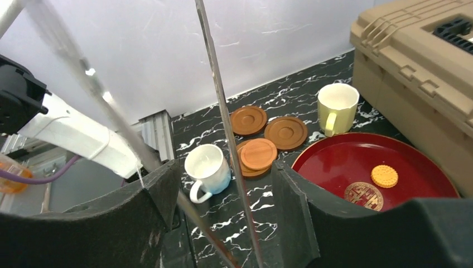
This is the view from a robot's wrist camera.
Question: Compared with the jaws, is the white mug located at (x=206, y=164) on the left or the right?
Answer: Left.

Question: Current distance from fingertips to the tan case located at (x=413, y=70)? No need to be exact.
Answer: Distance is 44 cm.

Question: How far must I push the gripper forward so the fingertips line up with the white mug located at (x=206, y=164)? No need to be exact.
Answer: Looks like 22 cm.

